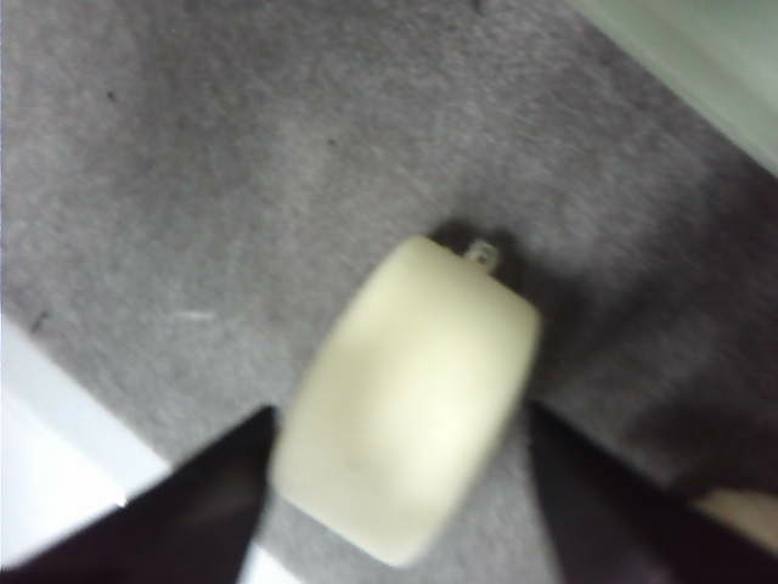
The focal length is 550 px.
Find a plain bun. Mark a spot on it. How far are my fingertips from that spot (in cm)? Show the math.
Where the fingertips would meet: at (403, 422), depth ≈ 12.3 cm
Plain bun: at (409, 397), depth ≈ 9.2 cm
Forward = object depth - fingertip depth = 9.2 - 12.3 = -3.1 cm
Right of the fingertips ≈ 0.1 cm
Down from the fingertips ≈ -1.2 cm
Distance = sqrt(forward^2 + right^2 + down^2) = sqrt((-3.1)^2 + 0.1^2 + (-1.2)^2) = 3.3 cm
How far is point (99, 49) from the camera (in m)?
0.130
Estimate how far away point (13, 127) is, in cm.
14.0
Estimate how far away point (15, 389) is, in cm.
15.7
